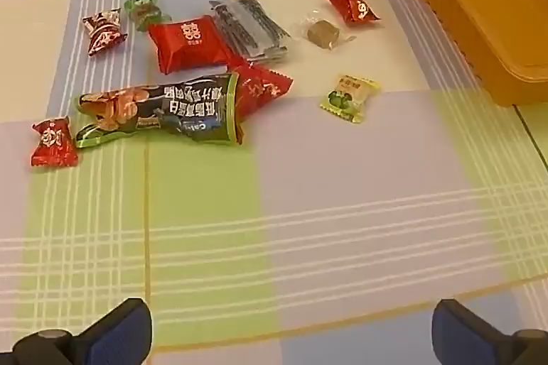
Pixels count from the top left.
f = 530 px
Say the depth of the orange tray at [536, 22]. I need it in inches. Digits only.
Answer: 19.6
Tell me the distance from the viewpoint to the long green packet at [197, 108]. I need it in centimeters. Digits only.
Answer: 34.3
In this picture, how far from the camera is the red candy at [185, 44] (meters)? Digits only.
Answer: 0.378
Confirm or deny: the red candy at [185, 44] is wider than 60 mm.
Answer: No
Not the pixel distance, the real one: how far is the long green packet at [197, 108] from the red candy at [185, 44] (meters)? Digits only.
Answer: 0.065
